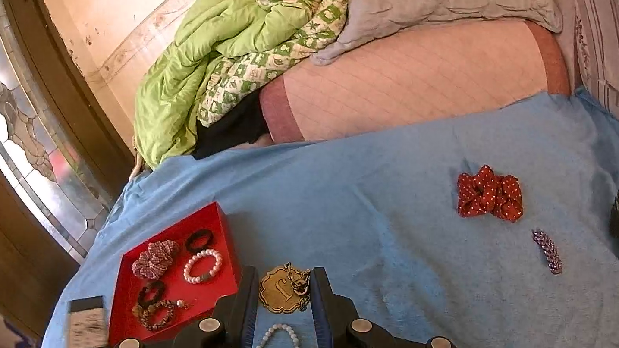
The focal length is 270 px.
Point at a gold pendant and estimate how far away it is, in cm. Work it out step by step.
Pixel: (284, 286)
Opposite edges: (284, 264), (284, 313)
Apparent size = 313 - 264 = 49 px
Real size ≈ 2.5 cm
Distance = focal length × real size / apparent size = 270 × 2.5 / 49 = 13.8 cm
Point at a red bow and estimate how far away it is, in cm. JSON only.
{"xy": [483, 193], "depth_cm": 23.8}
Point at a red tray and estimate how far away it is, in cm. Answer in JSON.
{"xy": [203, 296], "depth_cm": 35.3}
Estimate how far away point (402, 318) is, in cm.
22.1
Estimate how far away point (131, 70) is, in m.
0.945
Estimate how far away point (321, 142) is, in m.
0.584
